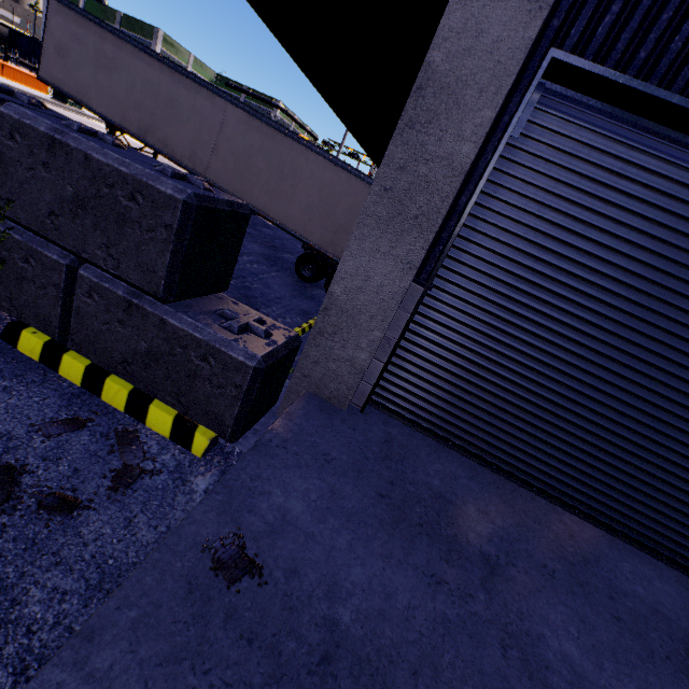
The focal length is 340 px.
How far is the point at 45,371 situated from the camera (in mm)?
2998

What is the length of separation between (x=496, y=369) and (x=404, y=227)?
5.69 ft

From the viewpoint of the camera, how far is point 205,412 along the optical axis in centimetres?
317

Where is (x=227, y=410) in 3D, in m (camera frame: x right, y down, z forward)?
(-1.05, 0.59, 3.09)

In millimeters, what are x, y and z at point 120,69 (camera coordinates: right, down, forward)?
(-7778, -9531, 11938)

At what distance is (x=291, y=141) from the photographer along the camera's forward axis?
11.1 m

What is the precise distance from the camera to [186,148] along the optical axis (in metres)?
12.1

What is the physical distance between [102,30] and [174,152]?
177 inches

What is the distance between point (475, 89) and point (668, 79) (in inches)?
53.5

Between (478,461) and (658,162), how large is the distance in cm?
316

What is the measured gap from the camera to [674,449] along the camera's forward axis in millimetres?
3324

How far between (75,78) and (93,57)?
106 centimetres

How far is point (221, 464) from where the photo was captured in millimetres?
2896

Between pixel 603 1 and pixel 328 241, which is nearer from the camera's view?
pixel 603 1

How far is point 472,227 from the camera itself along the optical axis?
3.27 m

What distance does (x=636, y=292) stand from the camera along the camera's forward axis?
3066 millimetres

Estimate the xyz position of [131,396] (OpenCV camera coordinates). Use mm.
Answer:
(-1831, 450, 2967)

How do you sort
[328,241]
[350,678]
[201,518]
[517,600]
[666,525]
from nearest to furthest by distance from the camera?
[350,678]
[201,518]
[517,600]
[666,525]
[328,241]

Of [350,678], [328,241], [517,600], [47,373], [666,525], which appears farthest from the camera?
[328,241]

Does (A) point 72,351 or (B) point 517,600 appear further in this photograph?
(A) point 72,351

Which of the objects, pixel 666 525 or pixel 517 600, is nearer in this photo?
pixel 517 600

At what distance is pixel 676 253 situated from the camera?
292 centimetres

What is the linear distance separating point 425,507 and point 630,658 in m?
1.61
